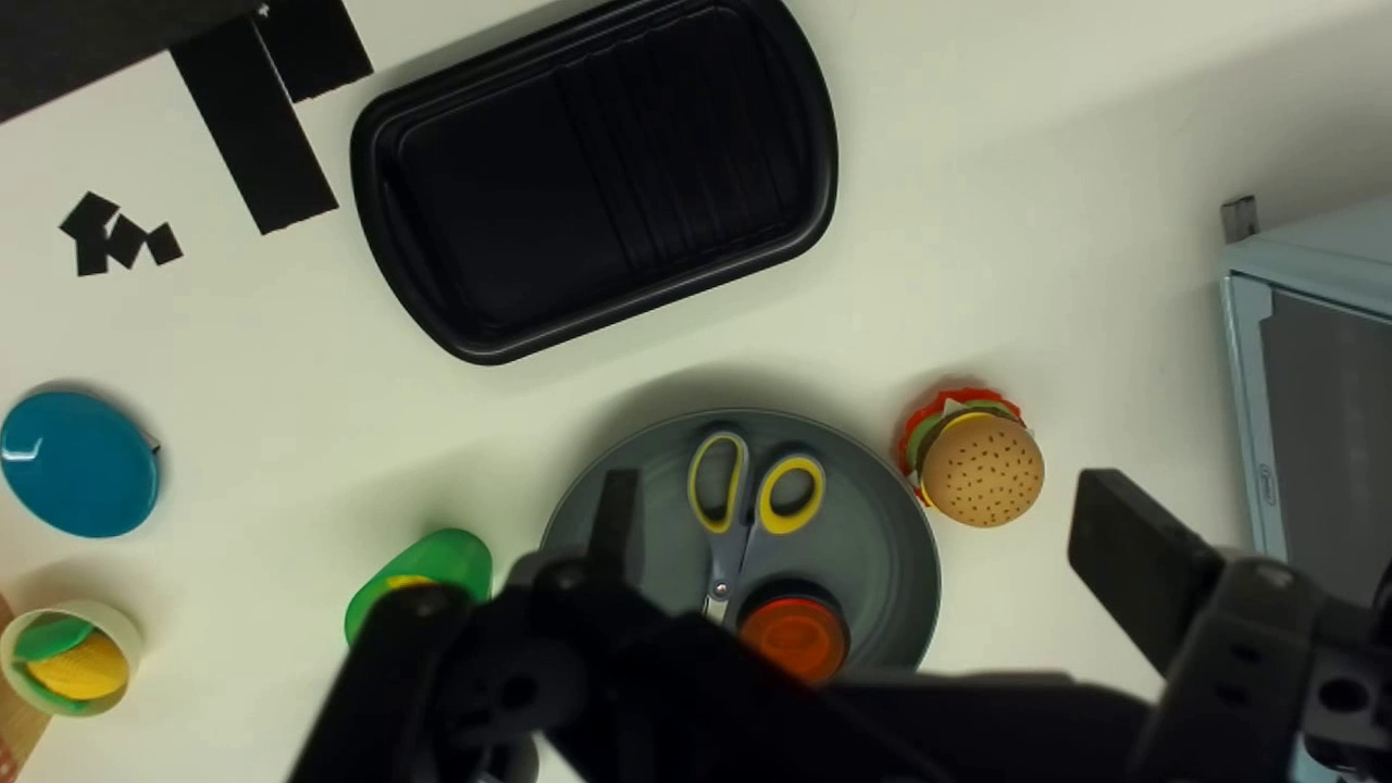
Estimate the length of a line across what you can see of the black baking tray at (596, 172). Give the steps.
Physical size ~ 25.6 cm
Edges: (372, 250), (825, 85)
Size in pixels = sqrt((825 - 372)**2 + (250 - 85)**2) = 482 px
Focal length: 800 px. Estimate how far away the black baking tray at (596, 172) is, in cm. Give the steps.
Distance = focal length * physical size / size in pixels = 800 * 25.6 / 482 = 42.5 cm
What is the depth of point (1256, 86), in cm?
43.0
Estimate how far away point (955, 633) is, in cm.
53.7
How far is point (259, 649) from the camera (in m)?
0.544
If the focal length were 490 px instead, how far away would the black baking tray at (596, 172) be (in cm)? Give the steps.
Distance = focal length * physical size / size in pixels = 490 * 25.6 / 482 = 26.0 cm
